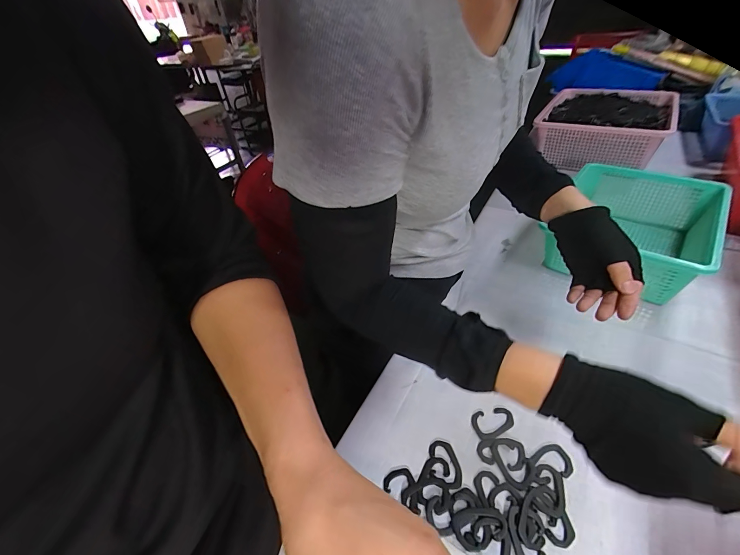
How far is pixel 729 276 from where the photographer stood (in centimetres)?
62.2

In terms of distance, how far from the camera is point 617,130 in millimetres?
883

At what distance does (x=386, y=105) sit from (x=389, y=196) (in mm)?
69

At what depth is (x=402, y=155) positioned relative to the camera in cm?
23.5

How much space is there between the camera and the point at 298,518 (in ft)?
0.489

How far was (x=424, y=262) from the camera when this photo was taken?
0.449 metres

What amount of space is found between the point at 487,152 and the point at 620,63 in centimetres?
155.2

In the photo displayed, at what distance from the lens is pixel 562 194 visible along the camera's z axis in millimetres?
426

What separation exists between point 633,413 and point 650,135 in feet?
3.074

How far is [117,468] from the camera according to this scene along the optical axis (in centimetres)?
19.1

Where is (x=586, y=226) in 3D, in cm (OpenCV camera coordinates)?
(25.7, -6.1, 40.5)

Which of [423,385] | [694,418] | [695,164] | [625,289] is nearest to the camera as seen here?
[694,418]

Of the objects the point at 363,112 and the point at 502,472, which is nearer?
the point at 363,112

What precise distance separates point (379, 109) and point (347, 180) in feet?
0.162

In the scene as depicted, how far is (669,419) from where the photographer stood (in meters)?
0.222

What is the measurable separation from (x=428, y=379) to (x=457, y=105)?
1.151 feet

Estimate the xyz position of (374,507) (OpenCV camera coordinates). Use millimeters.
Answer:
(2, 103, 153)

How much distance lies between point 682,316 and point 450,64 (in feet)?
1.900

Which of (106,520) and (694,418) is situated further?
(694,418)

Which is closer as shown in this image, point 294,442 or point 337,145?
point 294,442

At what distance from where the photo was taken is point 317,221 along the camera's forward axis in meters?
0.259

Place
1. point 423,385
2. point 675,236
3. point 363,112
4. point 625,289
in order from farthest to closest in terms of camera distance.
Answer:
point 675,236 → point 423,385 → point 625,289 → point 363,112

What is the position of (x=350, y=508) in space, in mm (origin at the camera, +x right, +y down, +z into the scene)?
(-9, 101, 150)
